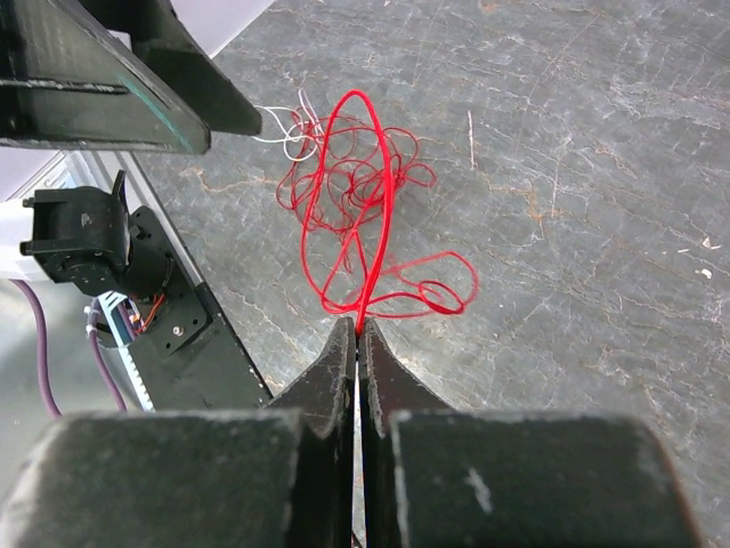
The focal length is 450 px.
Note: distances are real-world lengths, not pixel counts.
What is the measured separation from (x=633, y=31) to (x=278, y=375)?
47.4 centimetres

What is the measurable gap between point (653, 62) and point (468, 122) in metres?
0.171

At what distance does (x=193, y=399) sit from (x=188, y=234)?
0.631 feet

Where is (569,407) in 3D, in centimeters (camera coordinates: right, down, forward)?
(16.1, 10.3, 34.4)

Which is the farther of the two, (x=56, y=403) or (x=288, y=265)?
(x=56, y=403)

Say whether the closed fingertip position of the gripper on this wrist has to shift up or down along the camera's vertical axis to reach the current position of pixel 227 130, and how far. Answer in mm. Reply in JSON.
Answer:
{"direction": "up", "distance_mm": 106}

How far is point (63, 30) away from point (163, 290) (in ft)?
1.189

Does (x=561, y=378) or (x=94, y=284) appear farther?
(x=94, y=284)

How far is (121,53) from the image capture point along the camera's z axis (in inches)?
6.73

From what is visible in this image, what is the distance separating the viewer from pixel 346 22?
1.802 feet

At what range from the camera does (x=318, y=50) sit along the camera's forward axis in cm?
55.0

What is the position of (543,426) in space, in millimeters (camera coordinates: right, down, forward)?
(13, 11, 33)

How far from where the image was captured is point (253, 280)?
18.79 inches

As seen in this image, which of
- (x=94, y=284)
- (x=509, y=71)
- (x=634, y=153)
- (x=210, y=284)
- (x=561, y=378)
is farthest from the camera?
(x=210, y=284)

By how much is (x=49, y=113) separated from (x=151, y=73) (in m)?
0.044

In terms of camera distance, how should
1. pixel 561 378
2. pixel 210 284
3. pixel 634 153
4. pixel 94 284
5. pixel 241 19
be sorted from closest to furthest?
pixel 561 378, pixel 634 153, pixel 94 284, pixel 210 284, pixel 241 19

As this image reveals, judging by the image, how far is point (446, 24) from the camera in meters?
0.497

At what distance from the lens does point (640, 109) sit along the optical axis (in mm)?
396

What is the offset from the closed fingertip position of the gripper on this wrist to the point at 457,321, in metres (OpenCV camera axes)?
(0.086, 0.023, 0.244)

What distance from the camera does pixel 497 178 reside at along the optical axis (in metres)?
0.421

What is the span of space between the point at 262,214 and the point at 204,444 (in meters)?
0.485

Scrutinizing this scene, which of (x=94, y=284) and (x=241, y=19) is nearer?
(x=94, y=284)

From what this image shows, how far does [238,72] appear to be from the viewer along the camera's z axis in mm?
587

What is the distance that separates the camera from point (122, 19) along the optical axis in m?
0.247

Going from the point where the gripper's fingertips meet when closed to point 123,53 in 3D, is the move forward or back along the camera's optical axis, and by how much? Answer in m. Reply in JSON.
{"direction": "forward", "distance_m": 0.023}

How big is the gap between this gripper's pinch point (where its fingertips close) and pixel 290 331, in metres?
0.306

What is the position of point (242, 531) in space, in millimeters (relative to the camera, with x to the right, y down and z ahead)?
(-9, 20, 34)
